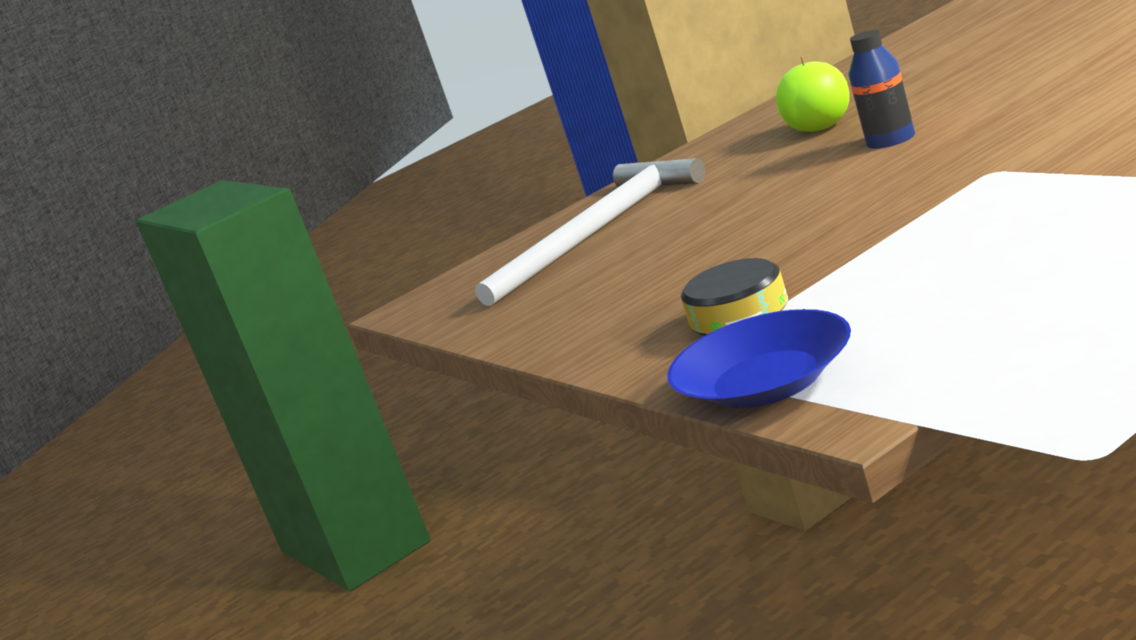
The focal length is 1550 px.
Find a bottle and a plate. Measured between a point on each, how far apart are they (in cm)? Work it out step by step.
Bottle: pixel (879, 92), depth ≈ 156.8 cm
Plate: pixel (760, 357), depth ≈ 120.4 cm
Offset in the image plane ≈ 30.6 cm
Depth offset = 156.8 - 120.4 = 36.4 cm
Total distance = sqrt(offset in the image plane^2 + depth offset^2) = sqrt(30.6^2 + 36.4^2) = 47.6 cm
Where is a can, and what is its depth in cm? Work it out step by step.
Position in the image: (733, 293)
Edge pixels: (684, 308), (781, 277)
Size in pixels = sqrt((781 - 684)^2 + (308 - 277)^2) = 102 px
Real size ≈ 8.3 cm
Distance from the camera = focal length * real size / size in pixels = 1550 * 8.3 / 102 = 126.1 cm
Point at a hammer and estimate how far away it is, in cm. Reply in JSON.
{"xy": [590, 221], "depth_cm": 161.9}
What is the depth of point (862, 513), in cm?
263.5
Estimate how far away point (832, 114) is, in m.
1.687
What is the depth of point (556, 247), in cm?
158.1
